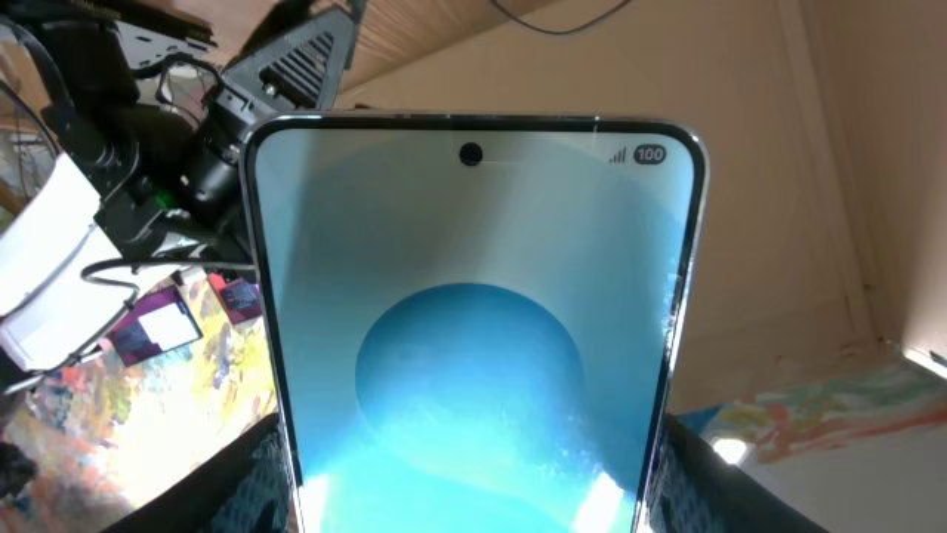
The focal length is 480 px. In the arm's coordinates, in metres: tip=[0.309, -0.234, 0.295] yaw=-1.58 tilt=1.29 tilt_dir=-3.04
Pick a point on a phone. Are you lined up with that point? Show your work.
Phone: at (475, 242)
Where the gripper would land, going straight down: (469, 437)
Error right in the picture ≈ 0.015 m
Error up in the picture ≈ 0.013 m
Picture right, in the arm's axes = (cos(yaw), sin(yaw)) = (cos(-1.58), sin(-1.58)) = (-0.009, -1.000)
Picture up, in the arm's axes = (-sin(yaw), cos(yaw)) = (1.000, -0.009)
Move = error right × picture right + error up × picture up = 0.015 × (-0.009, -1.000) + 0.013 × (1.000, -0.009) = (0.013, -0.015) m
Target = tip + move = (0.309, -0.234) + (0.013, -0.015) = (0.322, -0.249) m
Distance to move = √(0.013² + (-0.015)²) = 0.01985 m
Lined up (within 0.02 m)? 0.01985 < 0.02, so yes
